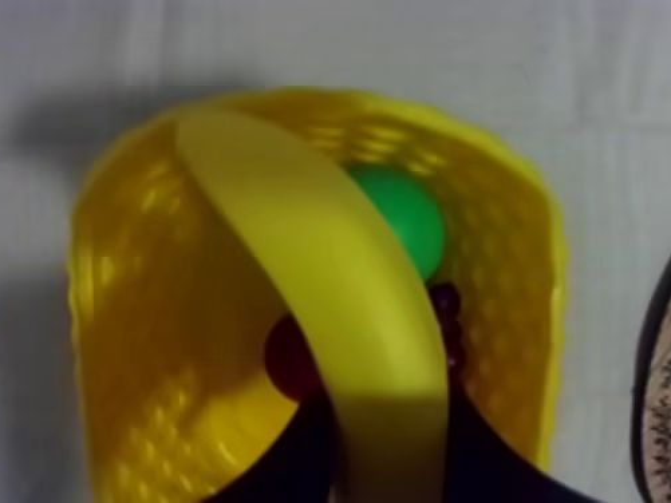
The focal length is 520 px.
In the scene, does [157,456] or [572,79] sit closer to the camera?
[157,456]

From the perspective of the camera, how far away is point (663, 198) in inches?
11.21

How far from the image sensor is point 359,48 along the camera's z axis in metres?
0.284

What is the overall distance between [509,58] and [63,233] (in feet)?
0.953

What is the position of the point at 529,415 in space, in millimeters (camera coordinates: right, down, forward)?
(83, 71, 204)

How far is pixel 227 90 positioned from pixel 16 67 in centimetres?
15.3

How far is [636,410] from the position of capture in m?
0.295

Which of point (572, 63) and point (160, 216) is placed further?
point (572, 63)

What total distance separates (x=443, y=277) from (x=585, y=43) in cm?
17.8

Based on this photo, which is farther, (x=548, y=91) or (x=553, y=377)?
(x=548, y=91)

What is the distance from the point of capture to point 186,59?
0.934 ft

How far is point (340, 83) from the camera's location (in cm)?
28.5

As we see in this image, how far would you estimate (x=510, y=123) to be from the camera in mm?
285

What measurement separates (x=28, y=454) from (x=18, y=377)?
58 mm

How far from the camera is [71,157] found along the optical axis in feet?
0.940

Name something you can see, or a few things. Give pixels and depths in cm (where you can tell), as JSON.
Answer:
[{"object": "green fruit", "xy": [405, 214], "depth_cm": 22.9}, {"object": "banana", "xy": [323, 268]}, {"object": "small red fruit", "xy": [288, 356]}, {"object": "basket", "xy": [123, 268], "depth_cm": 19.6}]

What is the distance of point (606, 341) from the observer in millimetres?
292

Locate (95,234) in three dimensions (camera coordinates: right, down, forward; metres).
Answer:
(-0.091, -0.006, 0.181)
